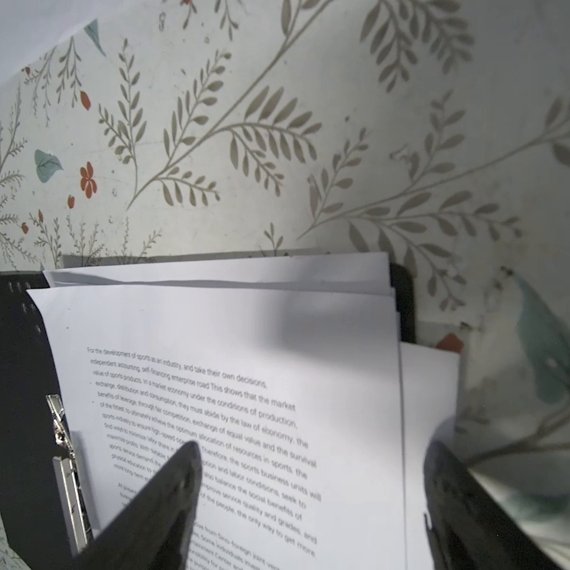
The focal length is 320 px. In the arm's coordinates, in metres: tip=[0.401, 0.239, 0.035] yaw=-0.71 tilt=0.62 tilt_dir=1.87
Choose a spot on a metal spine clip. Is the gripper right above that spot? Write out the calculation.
Metal spine clip: at (65, 464)
Where the gripper would land: (340, 424)
Offset right in the image ≈ -0.173 m
Offset up in the image ≈ -0.068 m
Image right, in the arm's axes = (cos(yaw), sin(yaw)) = (cos(-0.71), sin(-0.71)) = (0.758, -0.652)
Image up, in the arm's axes = (-sin(yaw), cos(yaw)) = (0.652, 0.758)
Move = offset right * image right + offset up * image up = -0.173 * (0.758, -0.652) + (-0.068) * (0.652, 0.758) = (-0.175, 0.061) m
New position = tip + move = (0.401, 0.239) + (-0.175, 0.061) = (0.226, 0.300) m
Distance to move = sqrt((-0.175)^2 + 0.061^2) = 0.185 m
Lined up (within 0.02 m)? 0.185 >= 0.02, so no
